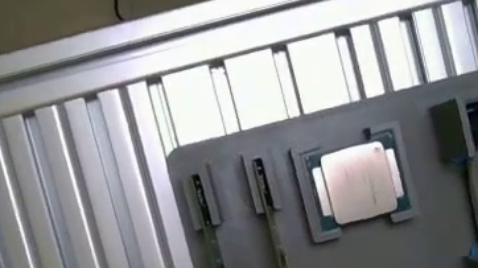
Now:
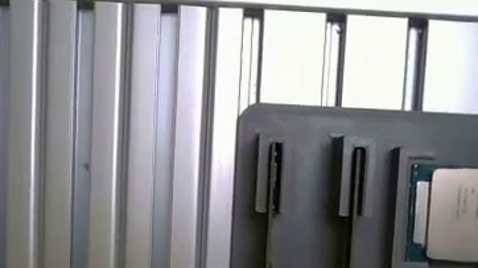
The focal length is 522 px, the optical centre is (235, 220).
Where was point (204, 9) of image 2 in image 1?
[116, 90]
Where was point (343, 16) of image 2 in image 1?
[222, 61]
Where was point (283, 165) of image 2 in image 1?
[205, 190]
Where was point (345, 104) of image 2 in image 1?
[243, 127]
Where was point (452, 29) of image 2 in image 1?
[307, 44]
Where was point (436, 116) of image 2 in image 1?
[311, 116]
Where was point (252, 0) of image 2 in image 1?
[147, 73]
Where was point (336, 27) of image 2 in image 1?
[221, 70]
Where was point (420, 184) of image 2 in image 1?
[314, 170]
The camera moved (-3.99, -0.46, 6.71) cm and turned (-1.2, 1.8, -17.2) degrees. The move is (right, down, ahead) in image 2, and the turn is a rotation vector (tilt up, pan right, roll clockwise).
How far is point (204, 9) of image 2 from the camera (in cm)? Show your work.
Match in image 1: (116, 90)
Lens distortion: small
Without the rotation = (116, 90) rotated by (1.2, -1.8, 17.2) degrees = (144, 45)
Disparity in x = 144 - 204 = -60 px
Pixels from centre = 144 - 235 = -91 px
Depth = (focal length × move right - pixels from centre × move ahead) / disparity = (522 × (-3.99) - (-91) × 6.71) / (-60) = (-2082.78 - (-610.61)) / (-60) = -1472.17 / (-60) = 24.5 cm
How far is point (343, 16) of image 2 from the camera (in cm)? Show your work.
Match in image 1: (222, 61)
Lens distortion: small
Without the rotation = (222, 61) rotated by (1.2, -1.8, 17.2) degrees = (255, 50)
Disparity in x = 255 - 343 = -88 px
Pixels from centre = 255 - 235 = 20 px
Depth = (focal length × move right - pixels from centre × move ahead) / disparity = (522 × (-3.99) - 20 × 6.71) / (-88) = (-2082.78 - 134.2) / (-88) = -2216.98 / (-88) = 25.2 cm
